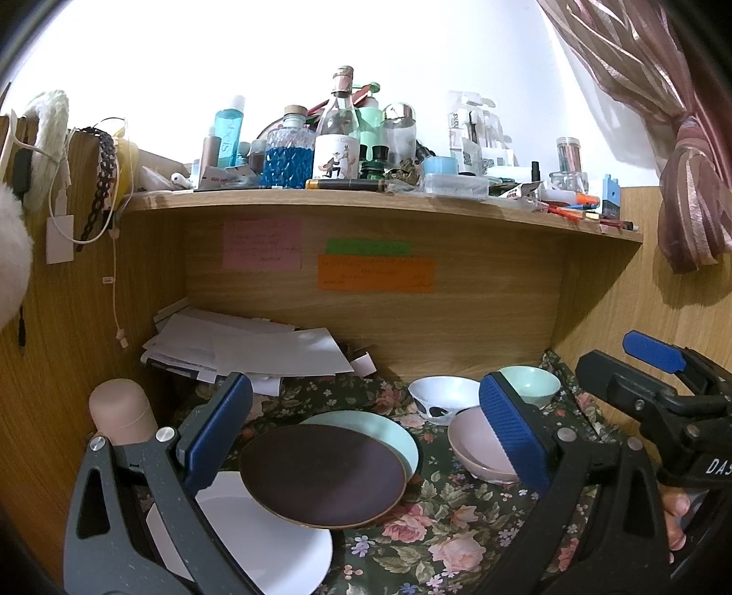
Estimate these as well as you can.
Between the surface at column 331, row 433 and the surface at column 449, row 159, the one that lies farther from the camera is the surface at column 331, row 433.
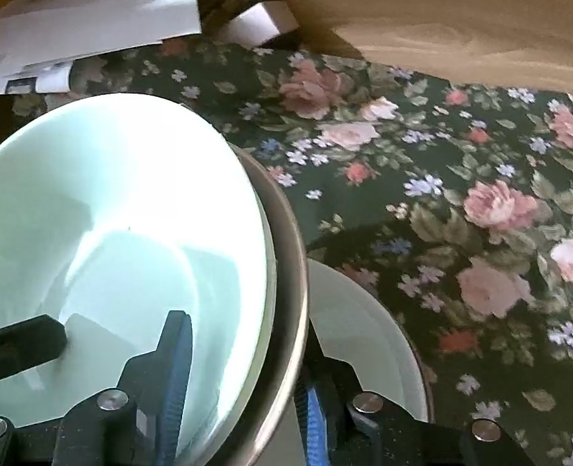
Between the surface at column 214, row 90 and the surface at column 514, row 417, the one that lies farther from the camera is the surface at column 214, row 90.
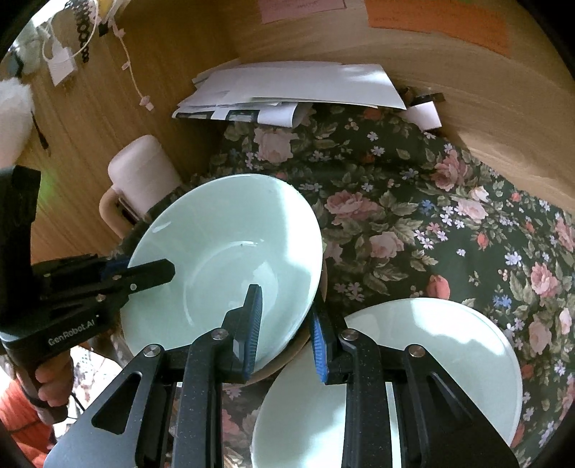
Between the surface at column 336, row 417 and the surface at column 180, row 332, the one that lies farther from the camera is the surface at column 180, row 332.
